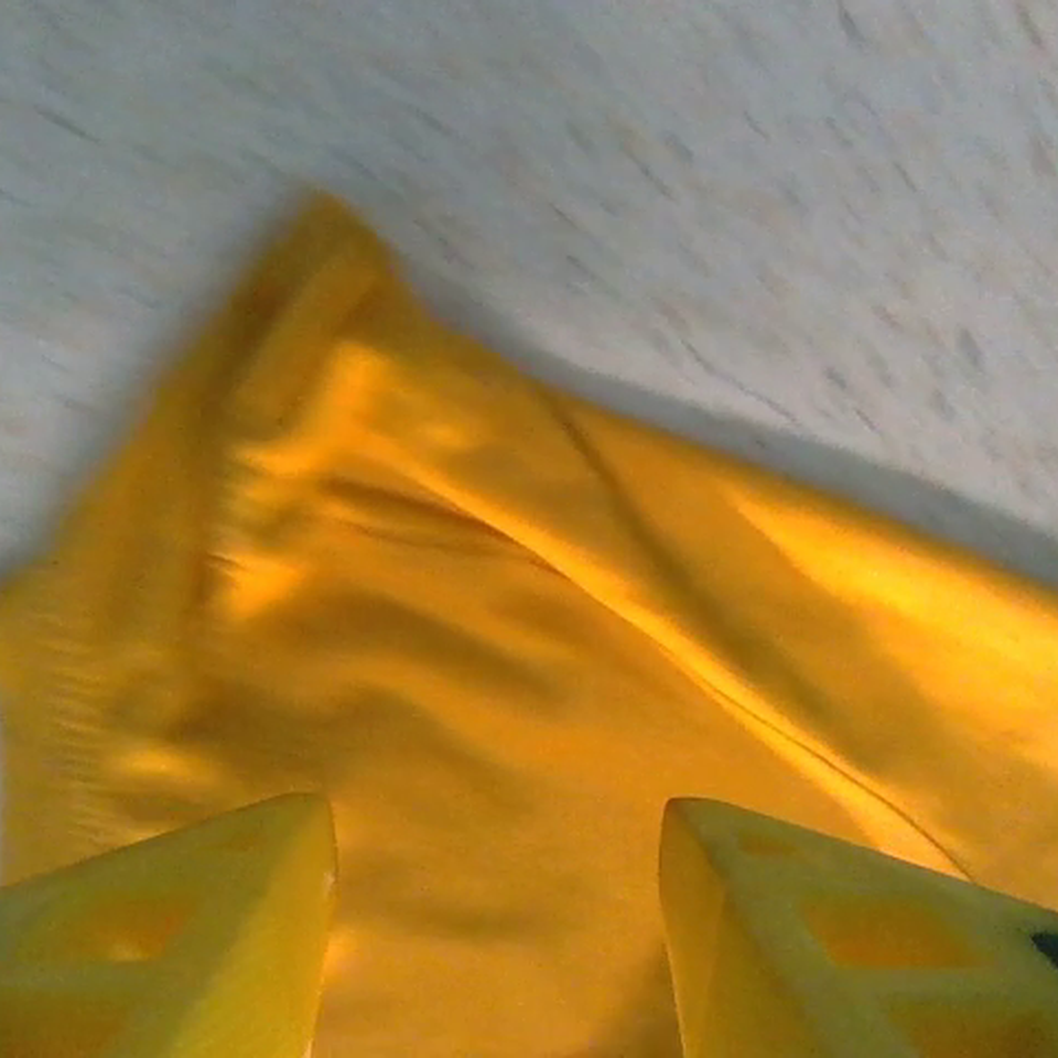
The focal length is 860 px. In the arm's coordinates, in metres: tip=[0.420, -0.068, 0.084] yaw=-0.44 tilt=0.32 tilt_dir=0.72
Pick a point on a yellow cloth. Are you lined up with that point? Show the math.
Yellow cloth: pixel (373, 571)
Where the gripper would land: (447, 649)
Error right in the picture: about -0.014 m
Error up in the picture: about 0.015 m
Picture right, in the arm's axes = (cos(yaw), sin(yaw)) = (cos(-0.44), sin(-0.44)) = (0.905, -0.426)
Picture up, in the arm's axes = (-sin(yaw), cos(yaw)) = (0.426, 0.905)
Move = error right * picture right + error up * picture up = -0.014 * (0.905, -0.426) + 0.015 * (0.426, 0.905) = (-0.006, 0.020) m
New position = tip + move = (0.420, -0.068) + (-0.006, 0.020) = (0.414, -0.048) m
Distance to move = sqrt((-0.006)^2 + 0.020^2) = 0.021 m
Lined up (within 0.02 m)? 0.021 >= 0.02, so no
